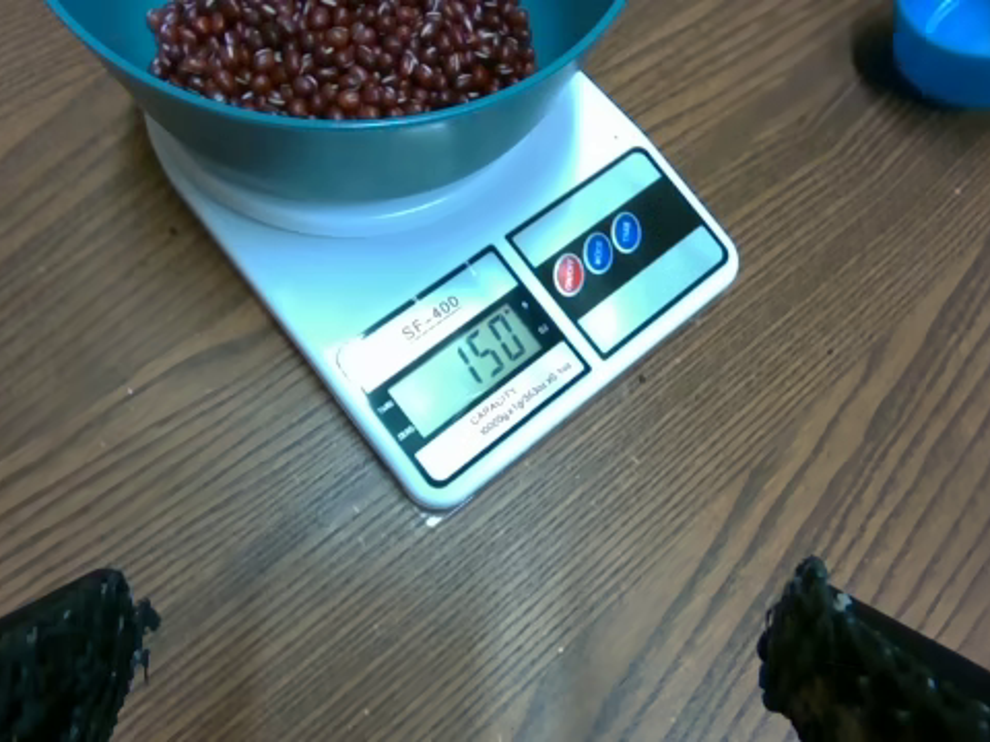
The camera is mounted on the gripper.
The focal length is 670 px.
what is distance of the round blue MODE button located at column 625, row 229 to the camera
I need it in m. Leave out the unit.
0.244
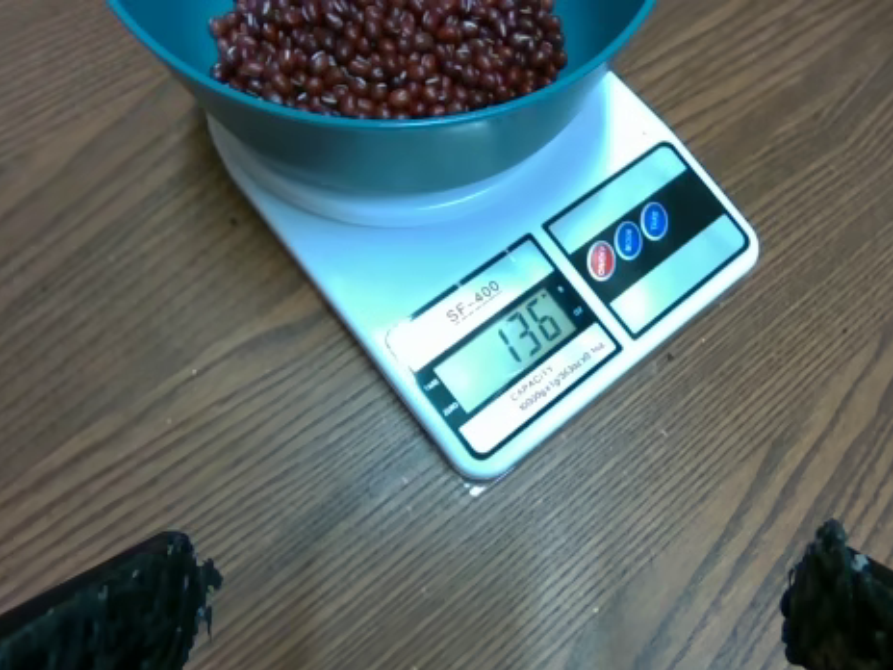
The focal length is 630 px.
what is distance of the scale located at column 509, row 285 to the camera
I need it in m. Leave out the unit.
0.229
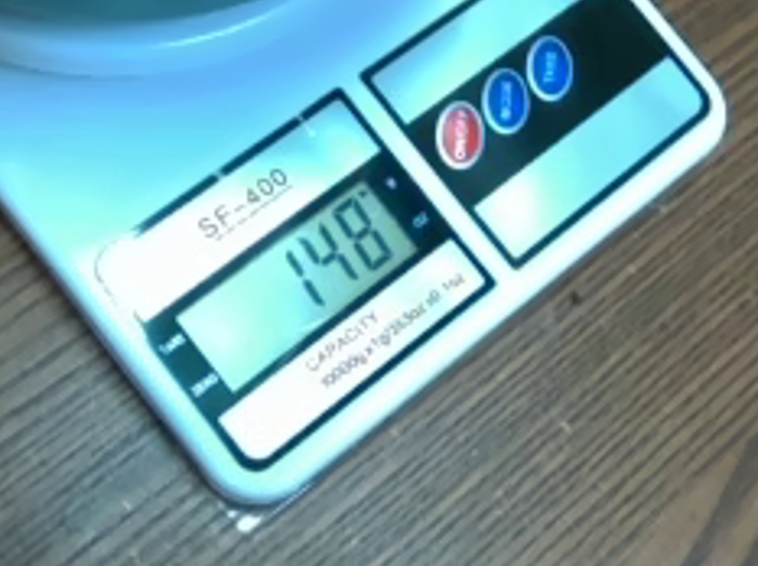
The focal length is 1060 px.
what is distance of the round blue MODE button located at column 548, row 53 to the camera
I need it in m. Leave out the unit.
0.246
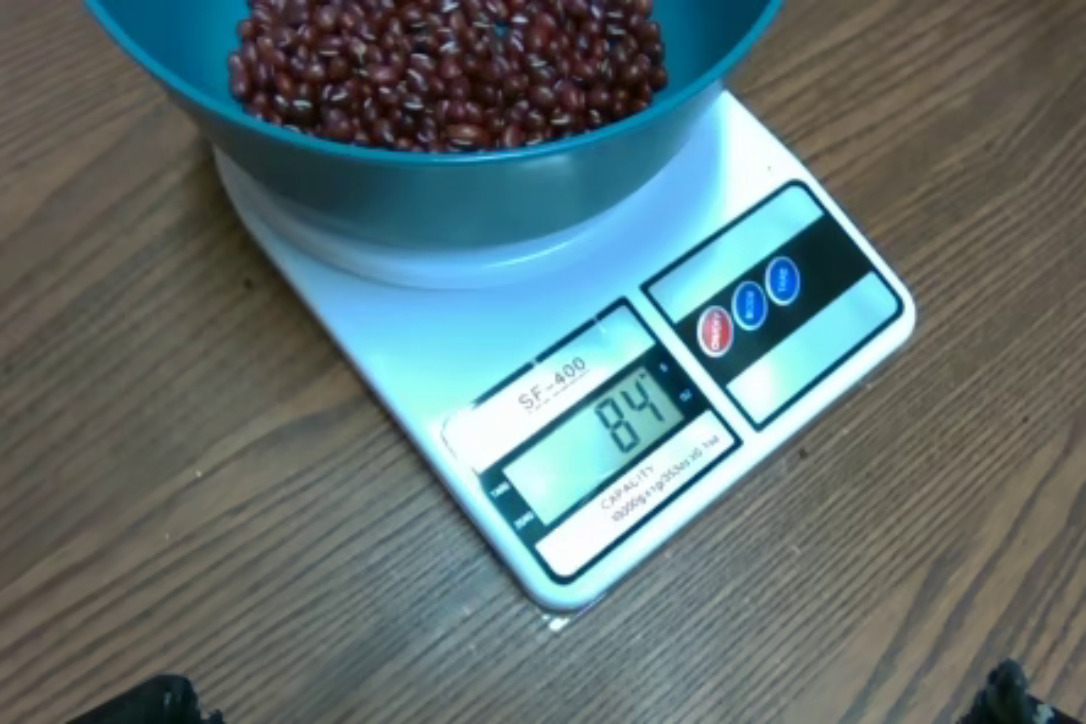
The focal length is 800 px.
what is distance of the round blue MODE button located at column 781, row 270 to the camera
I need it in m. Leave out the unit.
0.246
